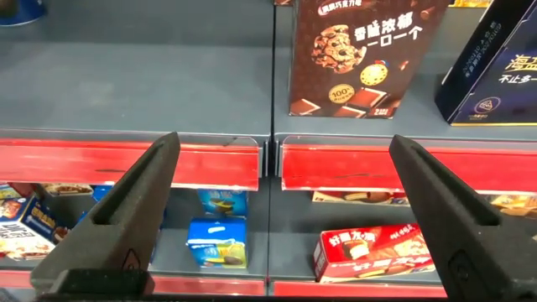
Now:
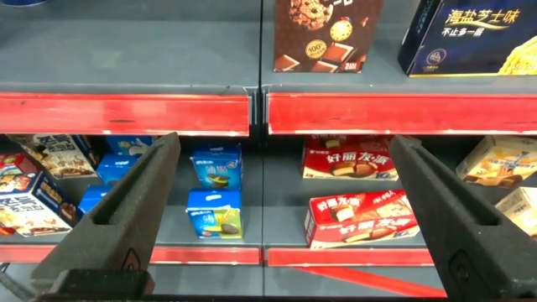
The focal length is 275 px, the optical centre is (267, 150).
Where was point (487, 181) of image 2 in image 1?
[513, 211]
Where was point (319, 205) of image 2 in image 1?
[331, 240]
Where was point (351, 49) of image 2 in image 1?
[383, 94]
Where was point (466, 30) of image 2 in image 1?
[529, 78]
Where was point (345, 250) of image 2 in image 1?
[357, 285]
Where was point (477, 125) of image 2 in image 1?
[534, 185]
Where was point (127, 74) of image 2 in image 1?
[117, 115]
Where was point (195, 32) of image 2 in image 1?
[198, 60]
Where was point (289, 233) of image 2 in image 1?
[297, 263]
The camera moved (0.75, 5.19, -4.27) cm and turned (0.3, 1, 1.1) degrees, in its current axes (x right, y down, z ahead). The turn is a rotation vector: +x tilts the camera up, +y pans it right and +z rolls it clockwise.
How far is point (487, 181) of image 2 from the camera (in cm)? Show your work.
Match in image 1: (513, 211)
Lens distortion: small
With the camera's turn undone = (513, 211) rotated by (-0.3, -1, -1.1) degrees = (506, 207)
Parallax in y = 207 - 181 = 26 px
Pixels from centre = 207 - 150 = 57 px
Depth = (focal length * move down - pixels from centre * move ahead) / parallax = (275 * 5.19 - 57 * (-4.27)) / 26 = (1427.25 - (-243.39)) / 26 = 1670.64 / 26 = 64.3 cm
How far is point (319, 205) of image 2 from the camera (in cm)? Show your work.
Match in image 1: (331, 240)
Lens distortion: small
With the camera's turn undone = (331, 240) rotated by (-0.3, -1, -1.1) degrees = (328, 240)
Parallax in y = 240 - 205 = 35 px
Pixels from centre = 240 - 150 = 90 px
Depth = (focal length * move down - pixels from centre * move ahead) / parallax = (275 * 5.19 - 90 * (-4.27)) / 35 = (1427.25 - (-384.3)) / 35 = 1811.55 / 35 = 51.8 cm
